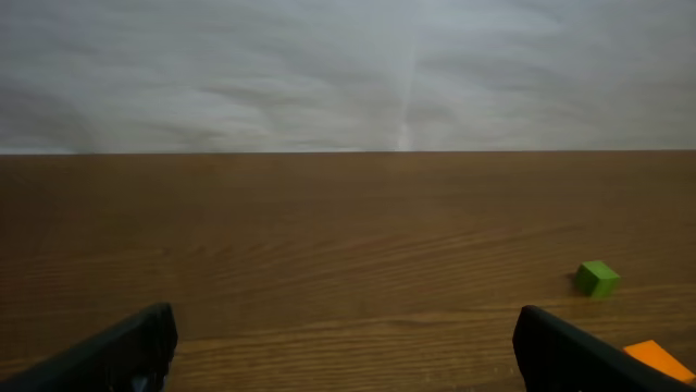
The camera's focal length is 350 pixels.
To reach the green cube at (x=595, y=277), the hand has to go right.
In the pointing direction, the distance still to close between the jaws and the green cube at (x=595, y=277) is 235 millimeters.
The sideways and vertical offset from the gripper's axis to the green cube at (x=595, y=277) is 252 millimeters to the right and 164 millimeters down.
